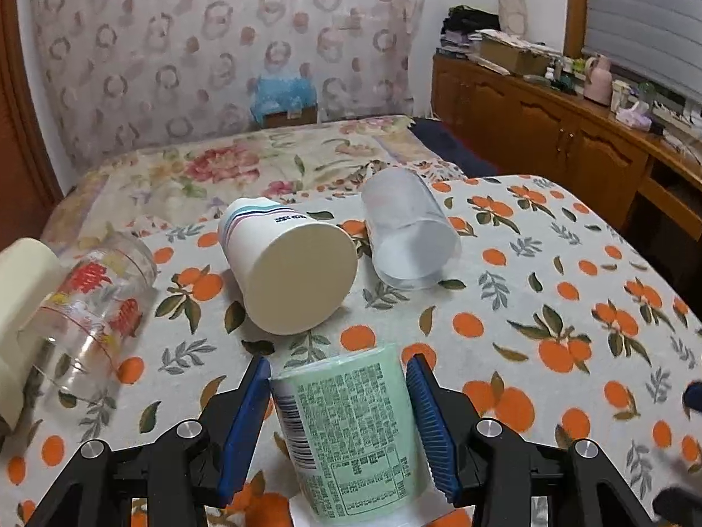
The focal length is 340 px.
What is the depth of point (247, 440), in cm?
8.4
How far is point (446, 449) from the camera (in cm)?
7.4
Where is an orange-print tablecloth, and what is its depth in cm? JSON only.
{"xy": [591, 321], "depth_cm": 20.4}
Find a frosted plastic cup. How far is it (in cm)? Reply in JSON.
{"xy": [409, 237], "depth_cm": 22.1}
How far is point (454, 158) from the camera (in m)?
1.05
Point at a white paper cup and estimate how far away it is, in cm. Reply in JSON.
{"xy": [290, 271], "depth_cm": 18.0}
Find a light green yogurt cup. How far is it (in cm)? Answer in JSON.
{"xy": [354, 436], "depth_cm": 9.6}
